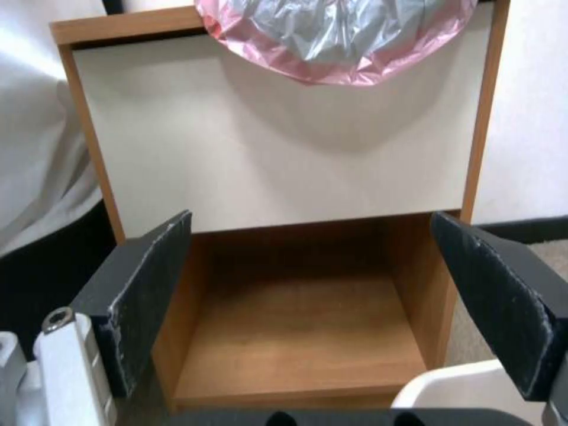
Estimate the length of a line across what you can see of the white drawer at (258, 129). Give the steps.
True size ≈ 34.1 cm
Opposite edges: (100, 147), (477, 105)
Size in the image = √((477 − 100)² + (147 − 105)²) = 379 px
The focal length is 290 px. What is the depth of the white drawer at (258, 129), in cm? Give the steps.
Distance from the camera = focal length × true size ÷ size in the image = 290 × 34.1 ÷ 379 = 26.1 cm
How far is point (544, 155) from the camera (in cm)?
61.6
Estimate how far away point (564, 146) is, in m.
0.609
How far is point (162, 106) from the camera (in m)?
0.251
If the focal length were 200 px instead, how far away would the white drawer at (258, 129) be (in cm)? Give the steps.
Distance from the camera = focal length × true size ÷ size in the image = 200 × 34.1 ÷ 379 = 18.0 cm
